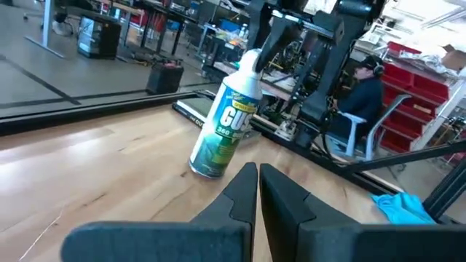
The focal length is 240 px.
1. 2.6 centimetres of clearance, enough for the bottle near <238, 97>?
no
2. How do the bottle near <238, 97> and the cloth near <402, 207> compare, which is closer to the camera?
the bottle
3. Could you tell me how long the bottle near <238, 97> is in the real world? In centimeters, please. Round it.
21 centimetres
